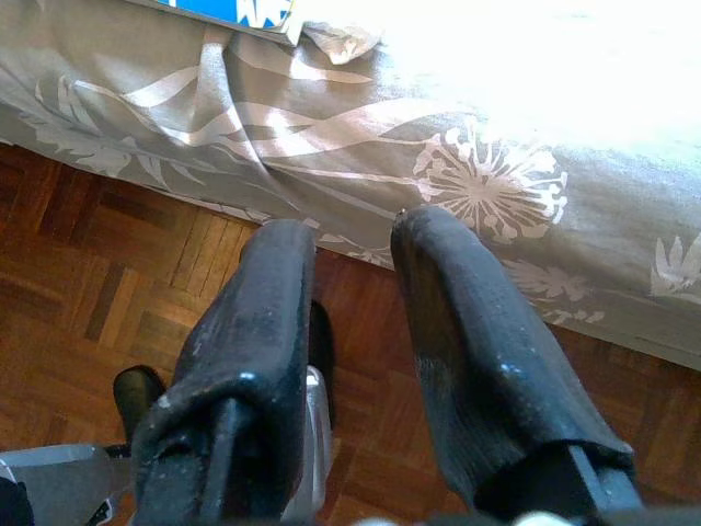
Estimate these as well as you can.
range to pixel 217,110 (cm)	28
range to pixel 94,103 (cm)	30
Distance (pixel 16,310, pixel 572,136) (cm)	86
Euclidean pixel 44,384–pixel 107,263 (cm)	24
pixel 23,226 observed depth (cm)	74
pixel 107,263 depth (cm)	72
